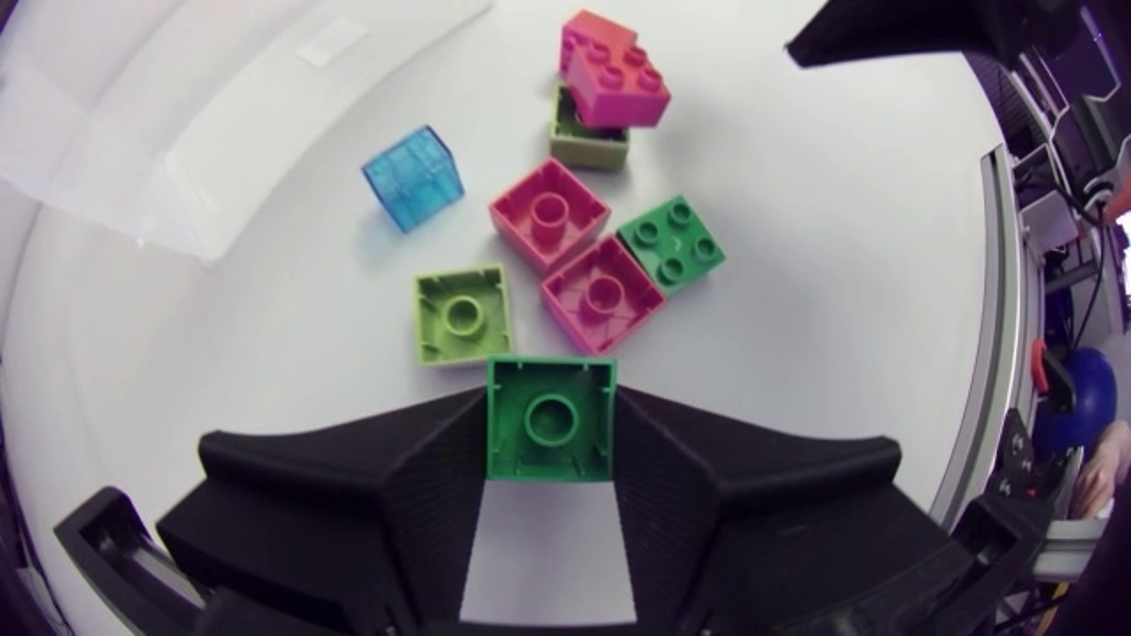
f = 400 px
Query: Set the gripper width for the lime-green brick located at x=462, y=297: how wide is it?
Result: Roughly 3.1 centimeters.
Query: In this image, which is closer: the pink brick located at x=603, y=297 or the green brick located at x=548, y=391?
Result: The green brick.
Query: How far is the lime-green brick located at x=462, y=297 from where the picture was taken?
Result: Roughly 13.2 centimeters.
